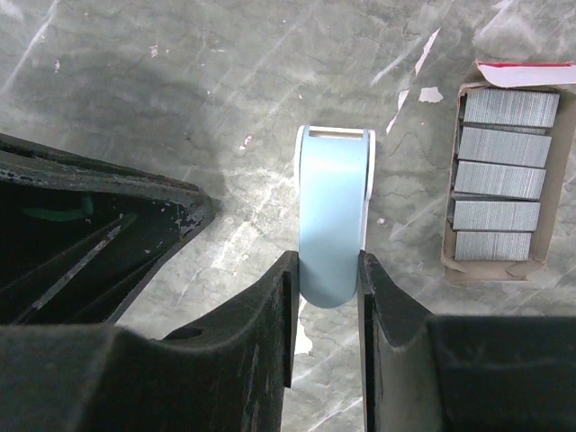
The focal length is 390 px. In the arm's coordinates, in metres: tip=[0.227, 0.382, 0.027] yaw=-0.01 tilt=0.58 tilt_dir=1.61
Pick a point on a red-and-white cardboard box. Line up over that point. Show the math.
Red-and-white cardboard box: pixel (536, 76)
Where the gripper would land: (331, 263)
Offset right in the image ~ 0.068 m
Offset up in the image ~ 0.067 m
Image right, in the arm's axes = (cos(yaw), sin(yaw)) = (cos(-0.01), sin(-0.01)) = (1.000, -0.010)
Image up, in the arm's axes = (-sin(yaw), cos(yaw)) = (0.010, 1.000)
Move = offset right * image right + offset up * image up = 0.068 * (1.000, -0.010) + 0.067 * (0.010, 1.000) = (0.069, 0.066) m
Goal = tip + move = (0.227, 0.382) + (0.069, 0.066) = (0.296, 0.448) m
Length of the move = sqrt(0.069**2 + 0.066**2) = 0.095 m
Lined up before moving (within 0.02 m)? 0.095 >= 0.02, so no
